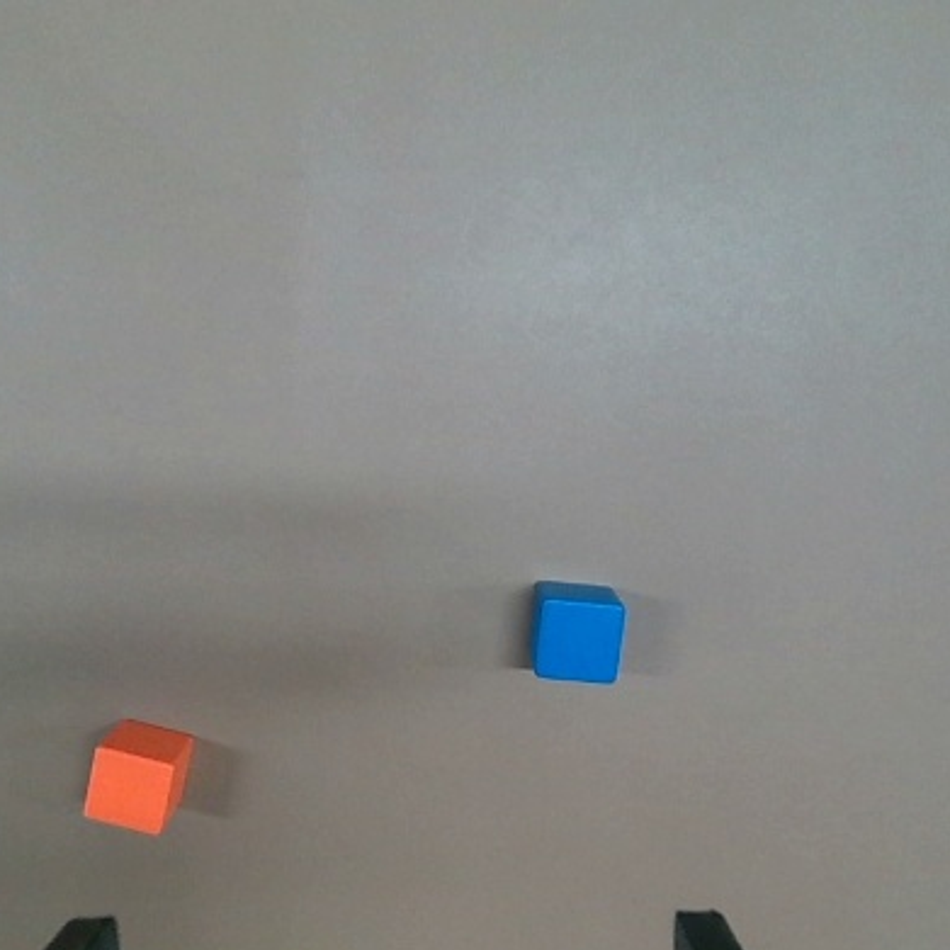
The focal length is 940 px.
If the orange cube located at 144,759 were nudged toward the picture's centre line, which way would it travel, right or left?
Right

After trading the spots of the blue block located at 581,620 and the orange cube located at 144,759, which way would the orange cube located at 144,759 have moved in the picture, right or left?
Right

